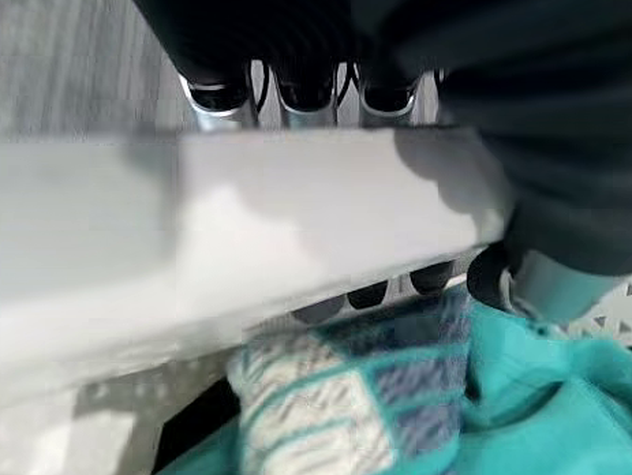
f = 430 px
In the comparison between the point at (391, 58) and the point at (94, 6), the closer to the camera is the point at (391, 58).
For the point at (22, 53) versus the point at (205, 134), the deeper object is the point at (22, 53).
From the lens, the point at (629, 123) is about 52 millimetres away.
